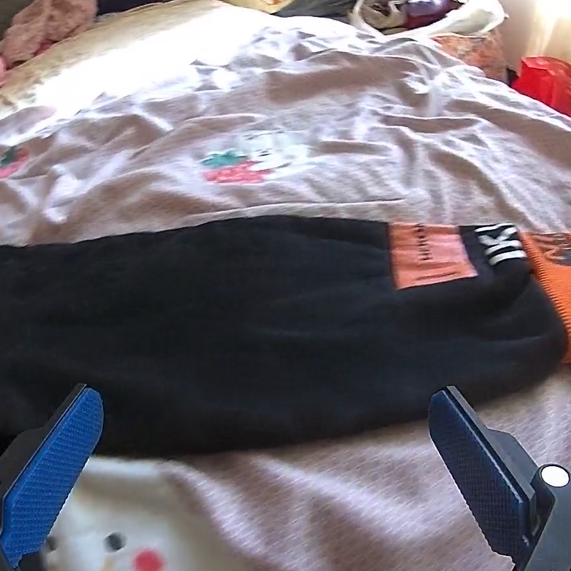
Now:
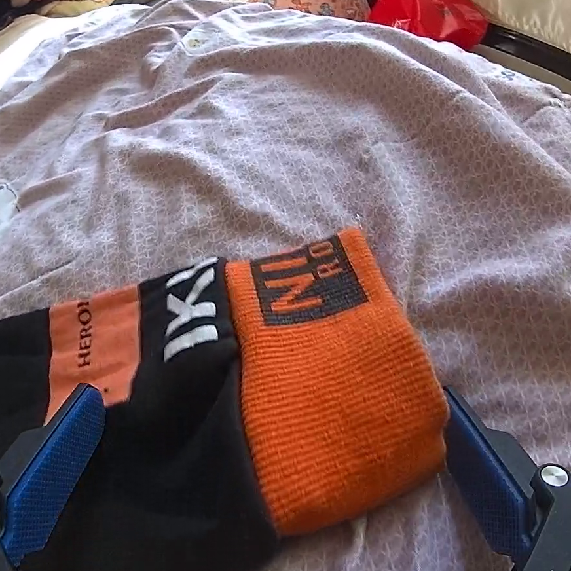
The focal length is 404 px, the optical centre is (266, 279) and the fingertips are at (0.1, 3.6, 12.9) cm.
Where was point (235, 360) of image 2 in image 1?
[532, 273]
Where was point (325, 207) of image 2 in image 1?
[552, 219]
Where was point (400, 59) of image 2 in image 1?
out of view
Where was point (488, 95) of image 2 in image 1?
out of view
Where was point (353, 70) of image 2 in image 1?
[562, 146]
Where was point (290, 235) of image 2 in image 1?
[536, 227]
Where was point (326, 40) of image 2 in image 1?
[544, 120]
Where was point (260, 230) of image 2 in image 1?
[519, 220]
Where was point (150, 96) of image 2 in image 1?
[420, 113]
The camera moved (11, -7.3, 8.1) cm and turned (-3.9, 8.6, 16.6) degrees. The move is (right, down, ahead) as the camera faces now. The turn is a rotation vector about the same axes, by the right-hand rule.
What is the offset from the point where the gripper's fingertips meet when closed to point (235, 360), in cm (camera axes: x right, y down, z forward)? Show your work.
Same point in image 1: (532, 273)
Lens distortion: too large to triangulate
Depth by eye ≈ 10.8 cm
Right of the camera = (x - centre x) · depth / focal length = (235 - 266) · 10.8 / 404 = -0.8 cm
Down from the camera = (y - centre y) · depth / focal length = (360 - 279) · 10.8 / 404 = 2.2 cm
From the fingertips = (right, down, depth) - fingertips = (-0.8, 2.2, 10.8) - (0.1, 3.6, 12.9) = (-0.9, -1.4, -2.1) cm
Would the fingertips close on that exact spot? no
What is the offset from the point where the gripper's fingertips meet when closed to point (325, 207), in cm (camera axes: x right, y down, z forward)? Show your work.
Same point in image 1: (552, 219)
Lens distortion: too large to triangulate
Depth by eye ≈ 14.7 cm
Right of the camera = (x - centre x) · depth / focal length = (325 - 266) · 14.7 / 404 = 2.1 cm
Down from the camera = (y - centre y) · depth / focal length = (207 - 279) · 14.7 / 404 = -2.6 cm
From the fingertips = (right, down, depth) - fingertips = (2.1, -2.6, 14.7) - (0.1, 3.6, 12.9) = (2.0, -6.2, 1.8) cm
Would the fingertips close on that exact spot? no
